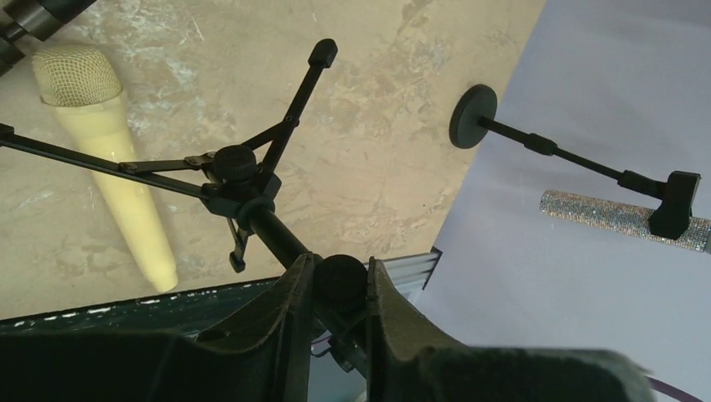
**Question:** how far is it the surface at (23, 59) to the surface at (179, 376)
Tell me briefly.
**Answer:** ~32 centimeters

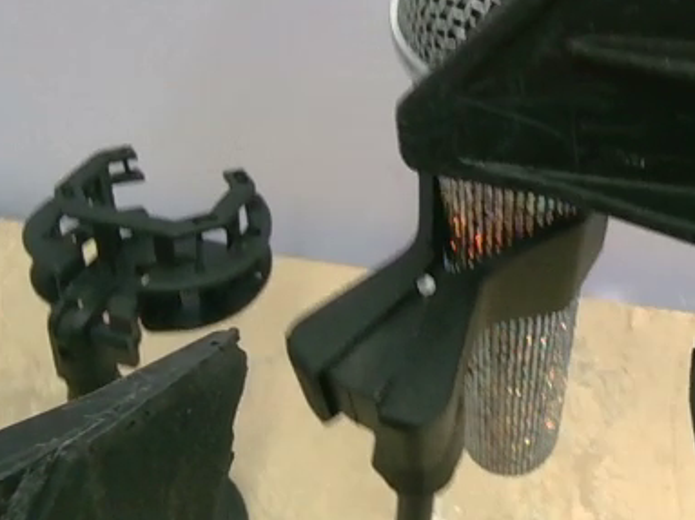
**Question:** how far is it the surface at (401, 194) to the surface at (412, 162)
Tell me briefly.
**Answer:** ~49 centimeters

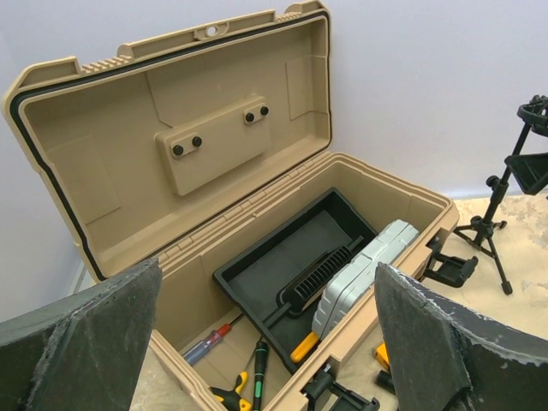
**Question:** how far is it the surface at (128, 187) to the surface at (402, 257)
Tell me briefly.
**Answer:** ~35 centimeters

